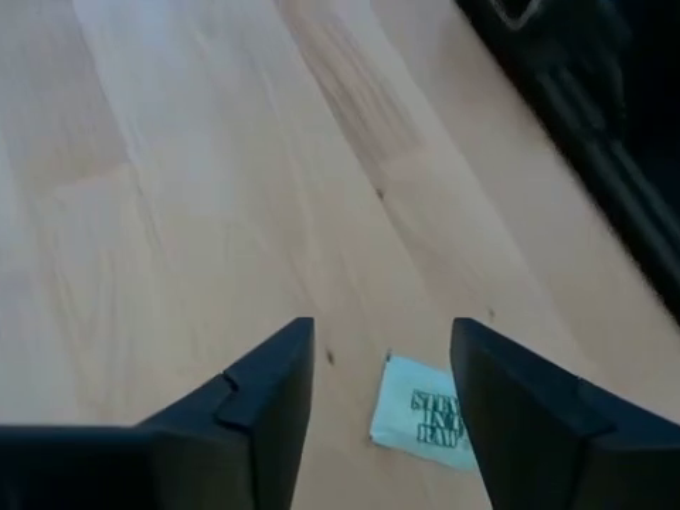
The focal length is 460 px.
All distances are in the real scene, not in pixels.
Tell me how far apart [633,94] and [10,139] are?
298mm

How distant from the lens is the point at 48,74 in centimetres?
21.6

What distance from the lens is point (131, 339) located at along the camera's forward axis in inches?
6.95

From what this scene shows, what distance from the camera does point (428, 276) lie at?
202mm

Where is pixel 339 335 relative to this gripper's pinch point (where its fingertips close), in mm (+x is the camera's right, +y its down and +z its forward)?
(-8, 13, 78)

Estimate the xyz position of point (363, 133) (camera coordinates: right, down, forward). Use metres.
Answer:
(0.011, -0.059, 0.226)

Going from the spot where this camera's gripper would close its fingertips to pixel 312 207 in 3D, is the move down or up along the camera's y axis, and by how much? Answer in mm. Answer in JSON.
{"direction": "up", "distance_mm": 41}

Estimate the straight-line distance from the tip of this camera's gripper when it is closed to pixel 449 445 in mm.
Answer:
93

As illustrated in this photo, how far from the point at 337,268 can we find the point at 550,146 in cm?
13.1

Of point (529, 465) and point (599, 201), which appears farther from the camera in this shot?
point (599, 201)

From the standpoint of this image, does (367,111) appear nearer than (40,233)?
No

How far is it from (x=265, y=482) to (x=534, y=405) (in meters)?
0.041

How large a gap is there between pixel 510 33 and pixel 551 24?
0.020 m

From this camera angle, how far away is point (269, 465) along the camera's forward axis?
6.9 centimetres

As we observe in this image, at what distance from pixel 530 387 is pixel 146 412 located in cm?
14.6

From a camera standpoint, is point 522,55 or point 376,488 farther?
point 522,55

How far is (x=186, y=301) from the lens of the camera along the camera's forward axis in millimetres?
185

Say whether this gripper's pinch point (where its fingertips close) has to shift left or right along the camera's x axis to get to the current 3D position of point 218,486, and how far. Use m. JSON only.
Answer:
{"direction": "left", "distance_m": 0.020}

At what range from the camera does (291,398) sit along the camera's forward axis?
0.267ft

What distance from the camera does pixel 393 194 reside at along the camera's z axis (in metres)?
0.215

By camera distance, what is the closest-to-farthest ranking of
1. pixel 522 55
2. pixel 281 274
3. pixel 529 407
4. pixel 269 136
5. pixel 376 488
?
1. pixel 529 407
2. pixel 376 488
3. pixel 281 274
4. pixel 269 136
5. pixel 522 55

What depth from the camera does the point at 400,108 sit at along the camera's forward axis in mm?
234

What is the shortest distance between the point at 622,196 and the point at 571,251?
0.039 m

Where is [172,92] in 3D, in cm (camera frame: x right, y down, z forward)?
(-8.2, -7.9, 22.1)

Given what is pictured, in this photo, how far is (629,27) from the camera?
0.221 meters

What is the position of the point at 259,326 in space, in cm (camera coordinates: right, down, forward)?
(-3.3, 2.9, 18.5)

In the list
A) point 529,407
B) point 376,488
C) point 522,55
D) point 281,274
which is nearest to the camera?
point 529,407
